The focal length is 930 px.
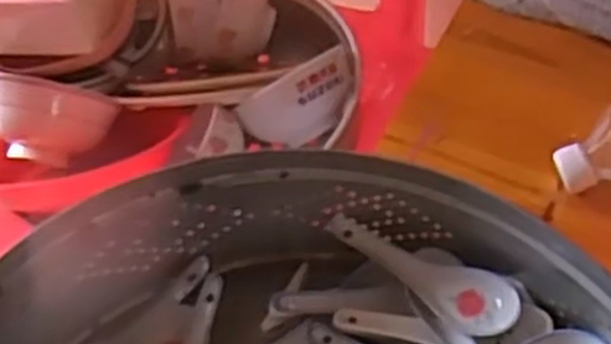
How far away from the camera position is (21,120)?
772 mm

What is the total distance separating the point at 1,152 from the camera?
0.797m

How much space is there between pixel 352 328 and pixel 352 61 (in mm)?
322

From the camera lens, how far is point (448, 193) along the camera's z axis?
0.527 metres

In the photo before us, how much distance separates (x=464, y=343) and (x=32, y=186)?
44.7 cm

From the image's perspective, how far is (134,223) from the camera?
552mm

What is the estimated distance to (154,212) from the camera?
549 millimetres

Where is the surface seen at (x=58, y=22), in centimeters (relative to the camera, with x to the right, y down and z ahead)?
(-20.4, -12.3, 78.4)

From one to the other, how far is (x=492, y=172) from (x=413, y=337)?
6.91 inches

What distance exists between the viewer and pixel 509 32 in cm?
74.8

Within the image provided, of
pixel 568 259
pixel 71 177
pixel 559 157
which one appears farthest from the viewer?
pixel 71 177

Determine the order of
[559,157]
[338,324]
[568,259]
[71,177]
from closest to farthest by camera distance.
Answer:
[568,259] < [338,324] < [559,157] < [71,177]

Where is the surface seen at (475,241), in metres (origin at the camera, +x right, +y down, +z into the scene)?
(0.101, 0.042, 0.553)

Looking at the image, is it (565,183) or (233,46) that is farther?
(233,46)

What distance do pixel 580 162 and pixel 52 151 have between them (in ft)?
1.396

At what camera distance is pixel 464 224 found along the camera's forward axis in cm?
54.5

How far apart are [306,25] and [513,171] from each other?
33.6cm

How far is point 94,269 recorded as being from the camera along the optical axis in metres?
0.558

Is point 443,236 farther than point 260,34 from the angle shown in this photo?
No

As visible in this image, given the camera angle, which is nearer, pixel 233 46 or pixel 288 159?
pixel 288 159

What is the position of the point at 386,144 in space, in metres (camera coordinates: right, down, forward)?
(0.060, -0.021, 0.689)

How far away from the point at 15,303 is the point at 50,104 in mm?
283

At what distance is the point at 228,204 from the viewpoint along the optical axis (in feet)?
1.888
